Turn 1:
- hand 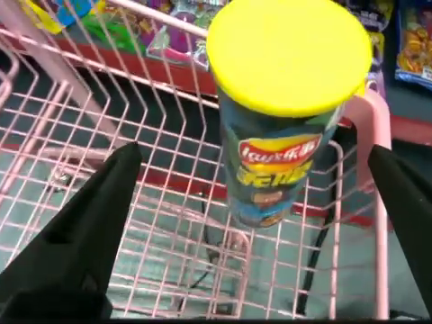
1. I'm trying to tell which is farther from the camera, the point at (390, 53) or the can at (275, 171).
The point at (390, 53)
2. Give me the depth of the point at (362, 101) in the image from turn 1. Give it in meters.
0.227 m
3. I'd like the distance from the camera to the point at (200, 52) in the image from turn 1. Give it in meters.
0.490 m
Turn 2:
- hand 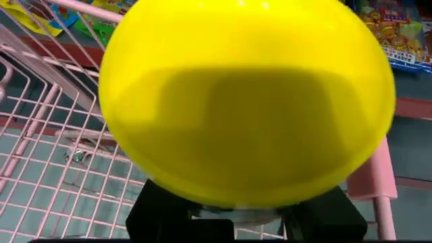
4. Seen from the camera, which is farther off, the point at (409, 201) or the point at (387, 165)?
The point at (409, 201)
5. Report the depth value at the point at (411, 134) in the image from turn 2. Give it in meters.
0.889 m
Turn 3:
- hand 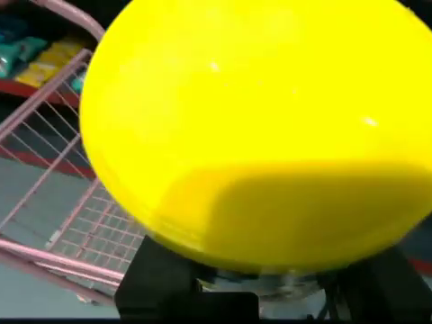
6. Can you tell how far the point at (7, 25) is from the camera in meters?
1.139 m
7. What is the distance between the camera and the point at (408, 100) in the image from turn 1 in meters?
0.492 m
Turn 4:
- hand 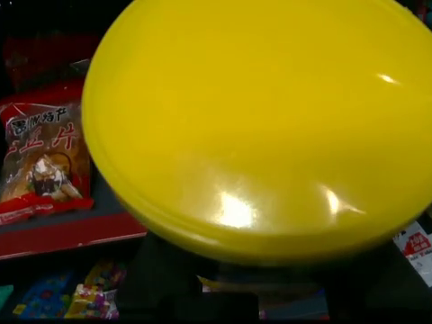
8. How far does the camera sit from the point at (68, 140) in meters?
0.517 m
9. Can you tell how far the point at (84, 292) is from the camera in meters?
0.820 m
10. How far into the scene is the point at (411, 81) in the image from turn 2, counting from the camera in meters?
0.438 m
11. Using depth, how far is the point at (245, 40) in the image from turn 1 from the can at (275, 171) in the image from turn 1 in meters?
0.073 m
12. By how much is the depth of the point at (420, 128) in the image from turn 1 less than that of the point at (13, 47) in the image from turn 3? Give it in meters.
0.556 m
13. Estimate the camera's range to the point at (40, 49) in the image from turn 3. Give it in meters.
1.068 m
